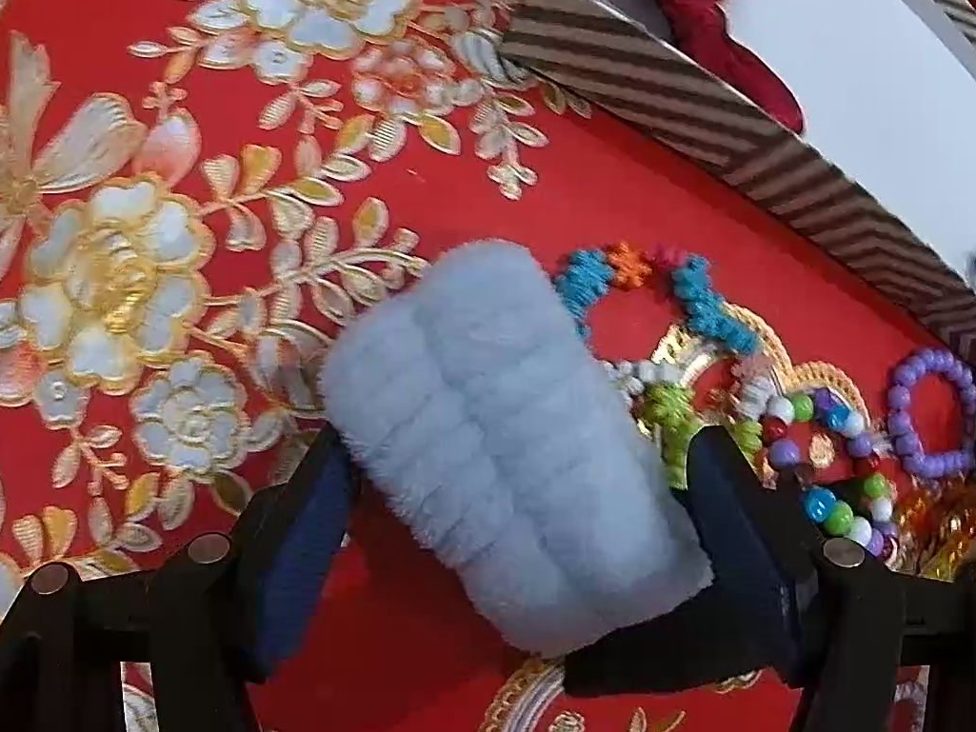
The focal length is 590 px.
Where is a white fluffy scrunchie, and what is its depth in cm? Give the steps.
Position in the image: (469, 395)
Opposite edges: (408, 525), (617, 394)
Size in the image = sqrt((617 - 408)^2 + (525 - 394)^2) = 247 px
Real size: about 4.5 cm
Depth = focal length * real size / size in the image = 590 * 4.5 / 247 = 10.7 cm
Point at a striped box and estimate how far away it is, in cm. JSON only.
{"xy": [565, 34], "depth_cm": 14.3}
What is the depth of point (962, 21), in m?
0.27
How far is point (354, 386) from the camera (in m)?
0.10
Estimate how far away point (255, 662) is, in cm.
6.0
